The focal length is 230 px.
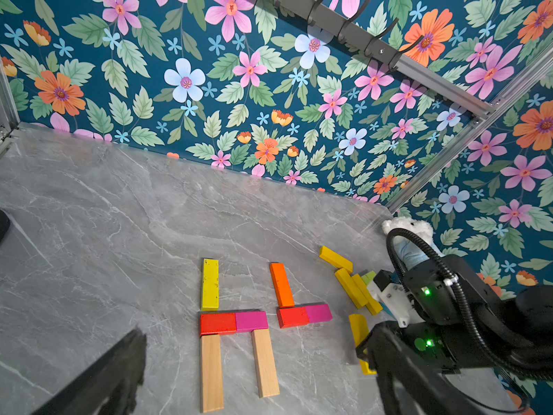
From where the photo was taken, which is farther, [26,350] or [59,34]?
[59,34]

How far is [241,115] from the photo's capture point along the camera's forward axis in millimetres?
595

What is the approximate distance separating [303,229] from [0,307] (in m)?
0.575

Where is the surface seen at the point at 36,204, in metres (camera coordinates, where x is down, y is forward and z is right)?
(-0.004, 0.382, -0.422)

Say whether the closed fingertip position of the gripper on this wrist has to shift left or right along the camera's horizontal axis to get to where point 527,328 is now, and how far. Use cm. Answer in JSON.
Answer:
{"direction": "right", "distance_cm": 25.3}

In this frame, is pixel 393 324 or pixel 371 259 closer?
pixel 393 324

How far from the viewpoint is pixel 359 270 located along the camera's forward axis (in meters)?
0.635

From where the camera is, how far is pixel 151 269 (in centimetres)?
40.0

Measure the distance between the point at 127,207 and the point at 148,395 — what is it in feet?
1.029

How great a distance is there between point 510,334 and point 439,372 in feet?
0.867

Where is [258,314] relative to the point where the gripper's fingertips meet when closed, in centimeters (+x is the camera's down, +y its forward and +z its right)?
(13.1, 32.5, -3.0)

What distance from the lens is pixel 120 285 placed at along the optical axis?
0.363 meters

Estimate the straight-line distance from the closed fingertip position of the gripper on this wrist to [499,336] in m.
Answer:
0.296

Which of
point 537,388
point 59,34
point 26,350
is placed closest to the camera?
point 26,350

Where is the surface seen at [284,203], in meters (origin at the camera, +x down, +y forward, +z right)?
(-0.009, 0.687, 0.020)

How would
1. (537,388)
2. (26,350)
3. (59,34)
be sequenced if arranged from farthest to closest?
(537,388) → (59,34) → (26,350)

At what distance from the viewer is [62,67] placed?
44.5 centimetres

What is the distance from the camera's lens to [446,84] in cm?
60.6

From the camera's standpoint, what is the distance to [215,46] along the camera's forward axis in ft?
1.575

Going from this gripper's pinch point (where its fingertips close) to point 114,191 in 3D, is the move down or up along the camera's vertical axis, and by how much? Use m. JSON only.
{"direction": "up", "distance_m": 0.082}

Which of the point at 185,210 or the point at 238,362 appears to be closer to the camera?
the point at 238,362

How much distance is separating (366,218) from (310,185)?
0.228 meters

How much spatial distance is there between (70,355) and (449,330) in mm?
485

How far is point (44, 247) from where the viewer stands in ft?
1.141

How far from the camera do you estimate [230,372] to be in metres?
0.356

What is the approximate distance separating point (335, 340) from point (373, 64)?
0.592 metres

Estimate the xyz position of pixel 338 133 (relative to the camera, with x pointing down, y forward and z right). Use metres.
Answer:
(-0.203, 0.692, 0.179)
